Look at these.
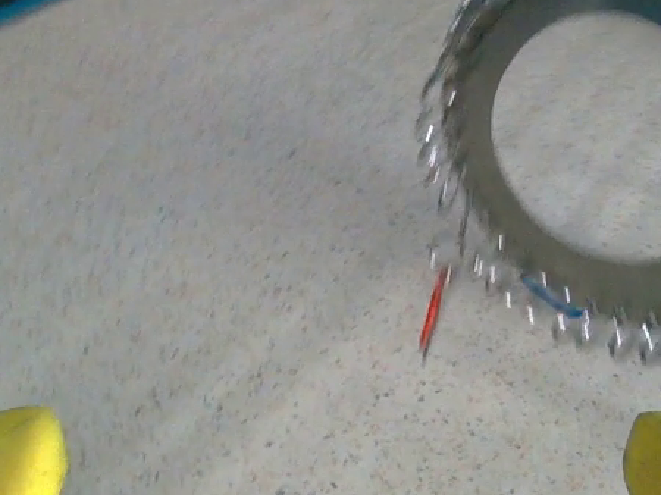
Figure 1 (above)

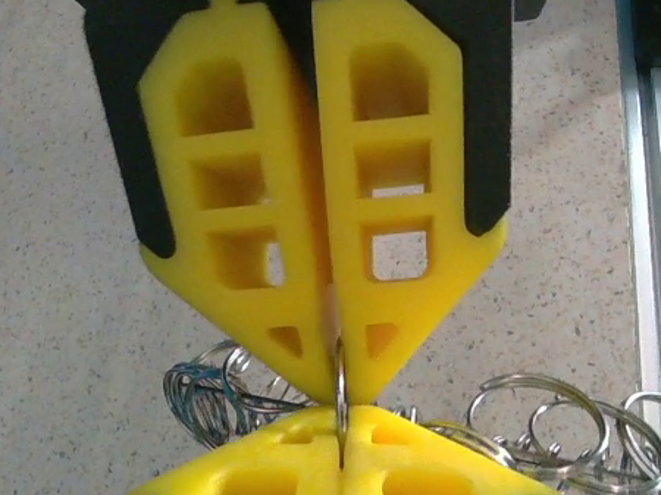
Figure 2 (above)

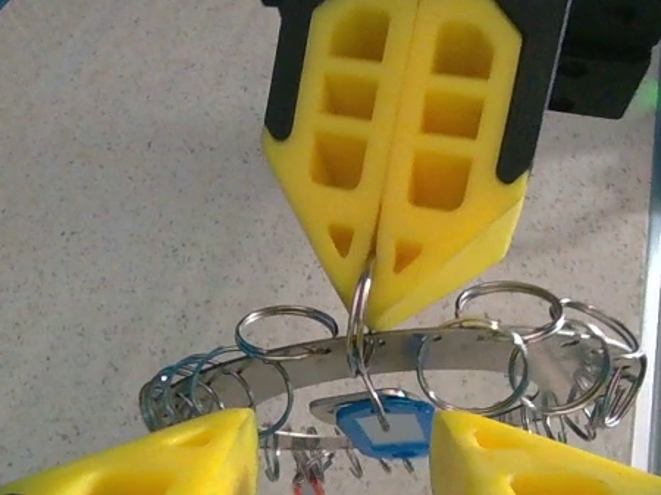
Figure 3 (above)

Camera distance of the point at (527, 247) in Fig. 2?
about 14.0 inches
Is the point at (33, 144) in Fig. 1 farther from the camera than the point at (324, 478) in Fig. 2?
yes
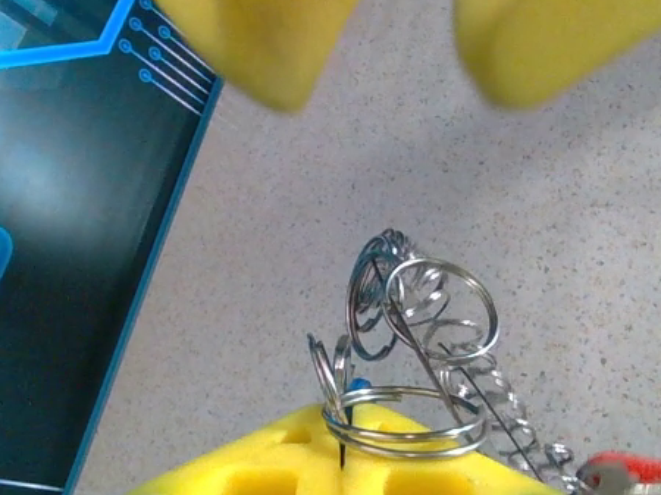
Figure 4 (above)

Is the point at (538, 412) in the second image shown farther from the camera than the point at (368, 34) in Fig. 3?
yes
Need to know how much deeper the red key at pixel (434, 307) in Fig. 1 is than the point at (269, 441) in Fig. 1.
about 2.1 inches
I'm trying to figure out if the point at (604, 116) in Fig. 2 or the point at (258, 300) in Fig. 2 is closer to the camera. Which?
the point at (258, 300) in Fig. 2
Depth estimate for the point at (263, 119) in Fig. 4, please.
about 26.7 inches
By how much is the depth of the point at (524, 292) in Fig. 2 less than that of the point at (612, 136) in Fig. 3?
4.2 inches
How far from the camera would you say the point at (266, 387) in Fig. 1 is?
about 13.5 inches
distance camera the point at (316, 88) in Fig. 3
about 4.2 inches
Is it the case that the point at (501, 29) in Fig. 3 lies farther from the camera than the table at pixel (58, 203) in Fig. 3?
no
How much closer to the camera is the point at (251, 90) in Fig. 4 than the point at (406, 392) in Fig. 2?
10.9 inches
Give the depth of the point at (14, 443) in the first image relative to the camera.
about 3.2 inches
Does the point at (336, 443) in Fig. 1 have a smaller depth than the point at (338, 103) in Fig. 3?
no
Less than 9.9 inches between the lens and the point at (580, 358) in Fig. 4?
no
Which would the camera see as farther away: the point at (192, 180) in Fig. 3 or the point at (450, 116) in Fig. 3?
the point at (192, 180) in Fig. 3
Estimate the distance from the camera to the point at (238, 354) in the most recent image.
about 21.1 inches
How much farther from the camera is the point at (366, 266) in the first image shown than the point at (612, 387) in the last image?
2.6 inches
